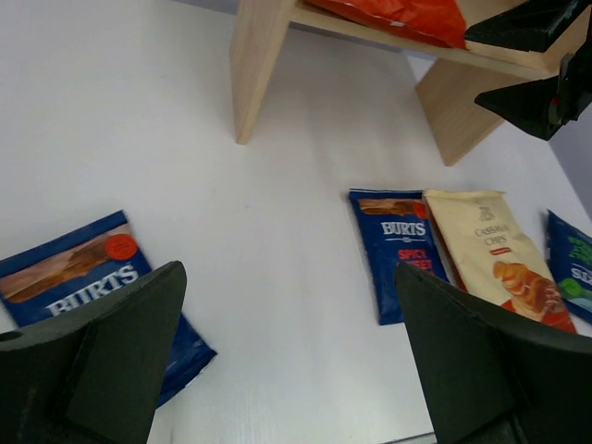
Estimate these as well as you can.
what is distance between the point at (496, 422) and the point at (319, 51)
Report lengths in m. Close to 0.720 m.
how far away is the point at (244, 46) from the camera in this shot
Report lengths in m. 0.494 m or so.
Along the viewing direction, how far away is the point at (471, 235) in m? 0.542 m or so.
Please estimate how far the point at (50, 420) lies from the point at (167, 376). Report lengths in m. 0.303 m or so.
